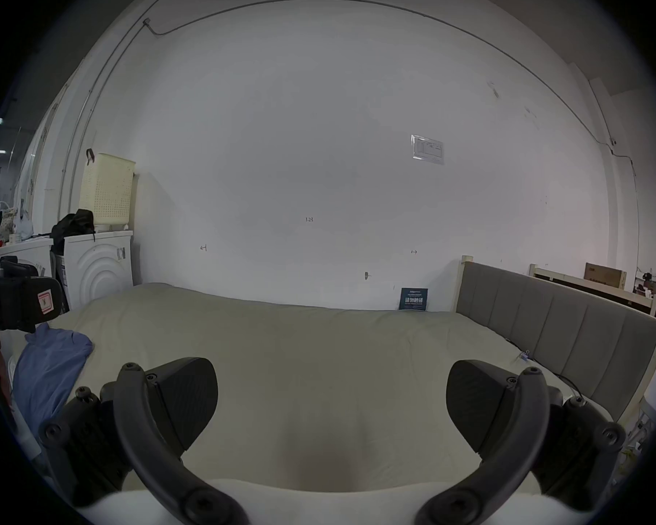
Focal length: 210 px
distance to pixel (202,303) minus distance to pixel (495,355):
15.3in.
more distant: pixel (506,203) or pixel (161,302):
Pixel (506,203).
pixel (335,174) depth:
41.3in.
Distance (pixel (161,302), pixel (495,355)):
57.8in.
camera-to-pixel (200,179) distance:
40.6in.
